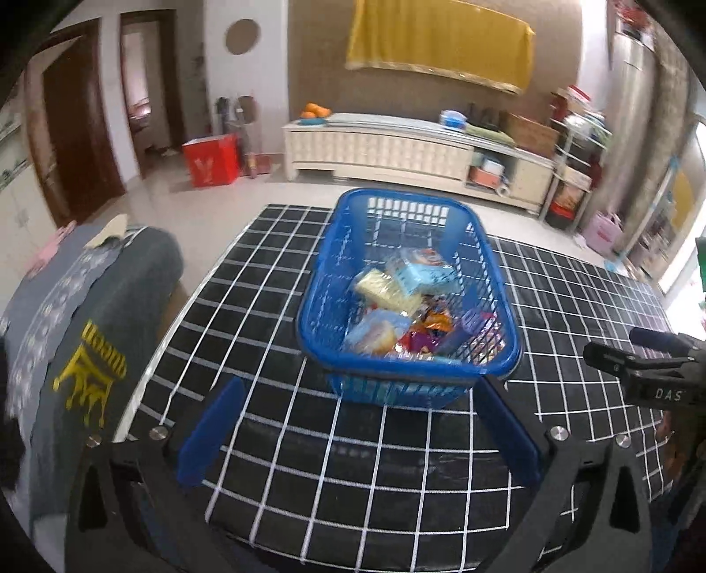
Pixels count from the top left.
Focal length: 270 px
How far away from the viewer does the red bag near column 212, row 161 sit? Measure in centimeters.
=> roughly 144.7 centimeters
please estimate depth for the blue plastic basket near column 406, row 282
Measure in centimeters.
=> roughly 32.2 centimeters
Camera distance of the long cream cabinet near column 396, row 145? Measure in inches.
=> roughly 53.7 inches
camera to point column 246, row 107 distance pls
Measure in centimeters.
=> roughly 146.8 centimeters
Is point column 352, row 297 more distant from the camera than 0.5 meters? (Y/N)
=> N
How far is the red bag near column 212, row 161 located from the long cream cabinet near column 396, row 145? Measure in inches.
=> roughly 46.3 inches
